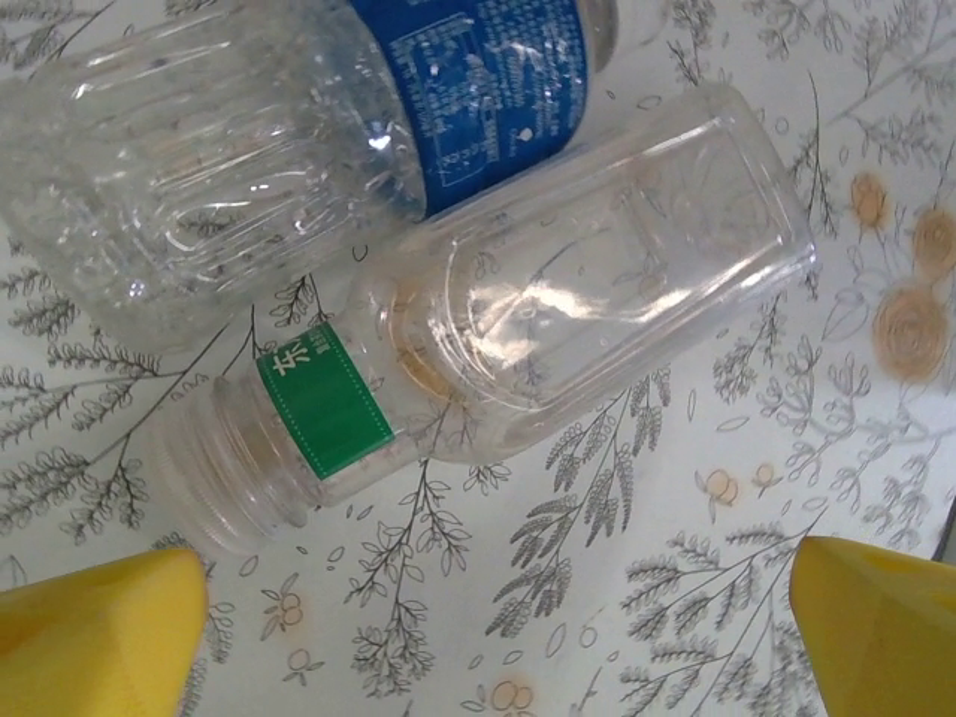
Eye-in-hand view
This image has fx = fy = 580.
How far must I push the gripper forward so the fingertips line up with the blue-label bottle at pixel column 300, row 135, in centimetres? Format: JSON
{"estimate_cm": 5.1}
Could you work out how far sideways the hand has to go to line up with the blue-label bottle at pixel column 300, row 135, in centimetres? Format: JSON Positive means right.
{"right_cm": -3.7}
